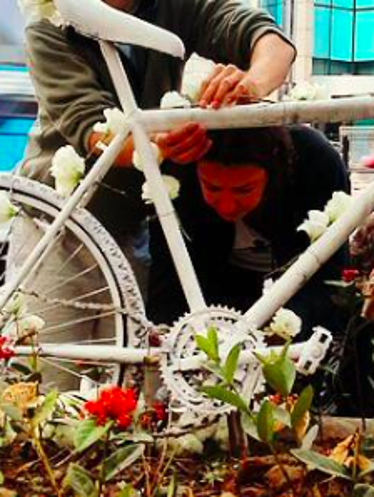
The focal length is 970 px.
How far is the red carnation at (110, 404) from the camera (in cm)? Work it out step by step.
Edges: (83, 406), (137, 406)
True size ~ 11.3 cm
Apparent size = 137 - 83 = 54 px
Distance = focal length * true size / apparent size = 970 * 11.3 / 54 = 203.0 cm
